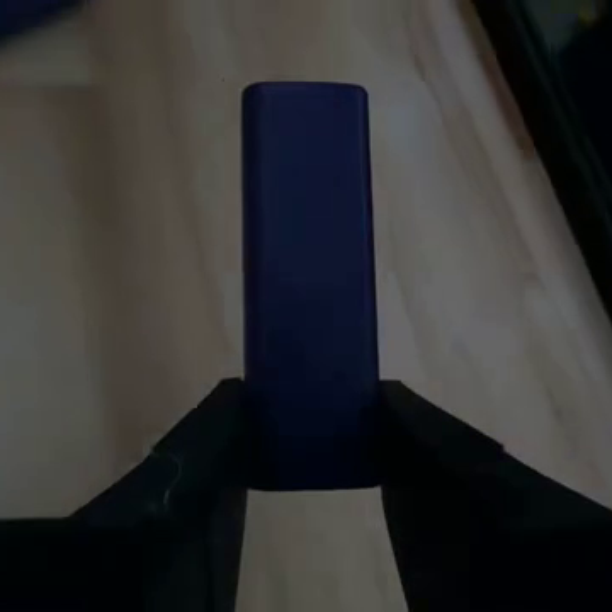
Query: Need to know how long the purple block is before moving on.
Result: 0.074m
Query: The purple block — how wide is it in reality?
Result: 0.023m
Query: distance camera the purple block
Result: 0.099m
